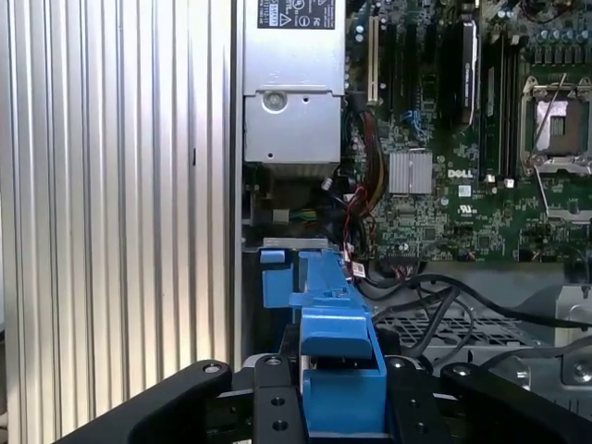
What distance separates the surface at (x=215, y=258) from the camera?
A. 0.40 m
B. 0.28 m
A. 0.40 m
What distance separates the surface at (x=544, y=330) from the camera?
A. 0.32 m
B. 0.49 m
A. 0.32 m
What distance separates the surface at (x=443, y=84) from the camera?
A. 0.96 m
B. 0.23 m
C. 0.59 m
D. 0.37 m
D. 0.37 m
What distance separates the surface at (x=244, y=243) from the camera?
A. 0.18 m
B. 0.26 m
B. 0.26 m
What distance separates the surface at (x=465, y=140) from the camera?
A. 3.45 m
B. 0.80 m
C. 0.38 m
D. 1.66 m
C. 0.38 m
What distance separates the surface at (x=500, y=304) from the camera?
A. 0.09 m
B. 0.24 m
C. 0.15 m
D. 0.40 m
D. 0.40 m
